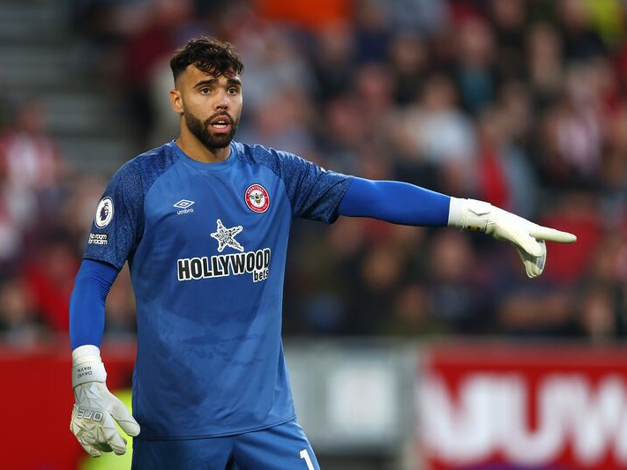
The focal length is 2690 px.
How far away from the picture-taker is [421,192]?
10.8 meters

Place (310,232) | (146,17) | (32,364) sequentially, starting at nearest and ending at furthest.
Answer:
(32,364) < (310,232) < (146,17)

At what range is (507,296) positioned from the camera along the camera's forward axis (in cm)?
2378

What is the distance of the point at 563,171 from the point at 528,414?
25.9 feet

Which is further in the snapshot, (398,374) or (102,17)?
(102,17)

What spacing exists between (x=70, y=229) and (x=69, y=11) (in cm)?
756

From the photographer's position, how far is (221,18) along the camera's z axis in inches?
1036

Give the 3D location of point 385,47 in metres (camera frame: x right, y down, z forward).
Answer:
(0.77, -2.00, 28.74)

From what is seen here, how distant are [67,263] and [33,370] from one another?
261 cm

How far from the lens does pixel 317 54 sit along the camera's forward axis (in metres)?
27.9

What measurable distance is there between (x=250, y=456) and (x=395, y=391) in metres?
10.6

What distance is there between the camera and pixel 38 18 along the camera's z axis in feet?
96.1

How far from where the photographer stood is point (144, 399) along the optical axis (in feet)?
34.1

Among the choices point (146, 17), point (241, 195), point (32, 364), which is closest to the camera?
point (241, 195)

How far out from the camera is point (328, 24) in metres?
29.2

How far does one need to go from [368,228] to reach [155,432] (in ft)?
44.4

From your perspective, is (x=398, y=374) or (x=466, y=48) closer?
(x=398, y=374)

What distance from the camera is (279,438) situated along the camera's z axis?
10429mm

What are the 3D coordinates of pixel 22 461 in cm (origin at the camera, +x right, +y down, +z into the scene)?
(-206, 160, 1903)

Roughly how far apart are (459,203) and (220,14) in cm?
1604

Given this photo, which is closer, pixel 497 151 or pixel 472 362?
pixel 472 362

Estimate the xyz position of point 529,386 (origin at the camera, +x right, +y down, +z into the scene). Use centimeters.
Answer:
(169, 119, 2108)

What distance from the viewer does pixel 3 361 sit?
19.0m
